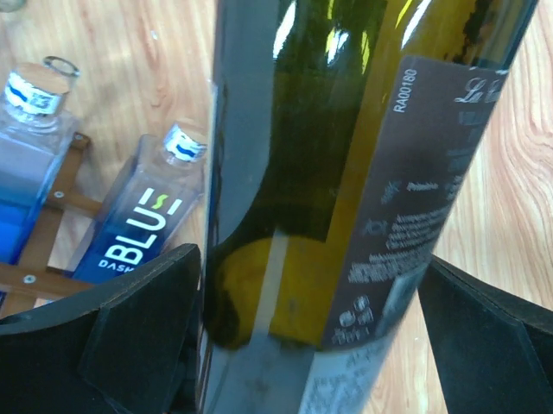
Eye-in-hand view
In the direction the gripper is pointing, how far off is the rack at (28, 280) in centimeters? Just the number. -> 6.1
how far till the fingertips are even with the blue bottle at (155, 191)
Measure in centimeters. Just the number. -> 12.4
The rack at (28, 280): left or right of the hand? -> left
